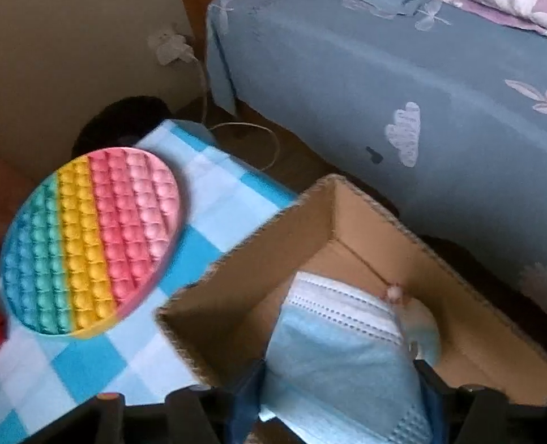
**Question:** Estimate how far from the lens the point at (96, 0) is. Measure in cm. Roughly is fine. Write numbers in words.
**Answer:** eighty-two centimetres

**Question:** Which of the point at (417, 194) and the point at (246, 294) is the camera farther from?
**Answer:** the point at (417, 194)

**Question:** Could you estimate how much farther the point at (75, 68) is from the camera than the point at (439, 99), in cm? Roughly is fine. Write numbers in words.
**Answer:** thirty-four centimetres

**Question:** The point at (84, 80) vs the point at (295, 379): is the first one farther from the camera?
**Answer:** yes

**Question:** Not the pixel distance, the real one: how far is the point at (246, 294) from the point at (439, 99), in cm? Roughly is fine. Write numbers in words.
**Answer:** forty-five centimetres

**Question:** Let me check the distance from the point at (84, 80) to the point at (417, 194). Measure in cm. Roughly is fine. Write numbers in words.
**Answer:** eighty-one centimetres

